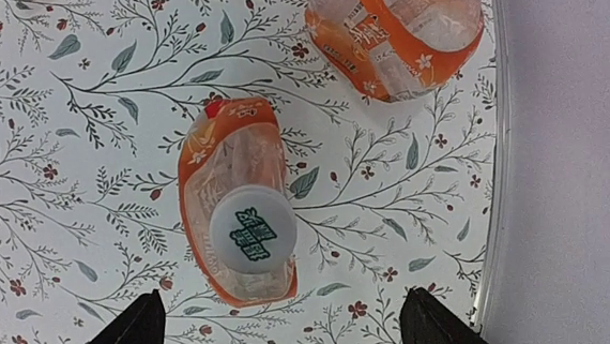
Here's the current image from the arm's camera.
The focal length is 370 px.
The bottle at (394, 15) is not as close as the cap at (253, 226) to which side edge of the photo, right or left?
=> left
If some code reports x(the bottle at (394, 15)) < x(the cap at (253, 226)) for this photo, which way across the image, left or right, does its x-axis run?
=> left
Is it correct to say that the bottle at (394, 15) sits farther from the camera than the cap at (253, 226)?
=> yes
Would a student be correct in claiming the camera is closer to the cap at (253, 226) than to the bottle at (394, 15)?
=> yes
